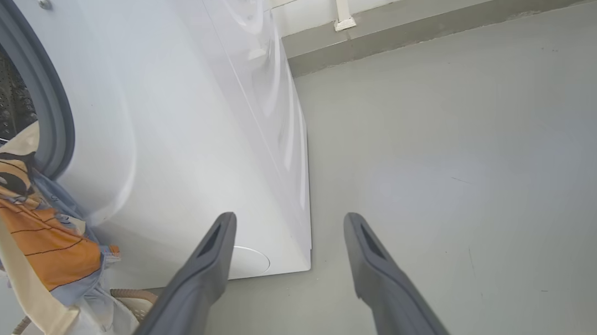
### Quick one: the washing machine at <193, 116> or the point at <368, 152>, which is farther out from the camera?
Probably the point at <368, 152>.

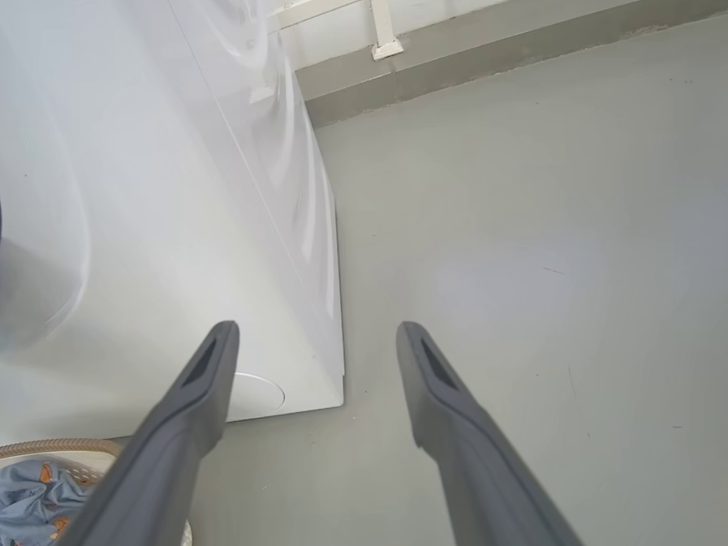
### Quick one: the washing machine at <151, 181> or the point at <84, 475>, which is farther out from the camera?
Probably the point at <84, 475>.

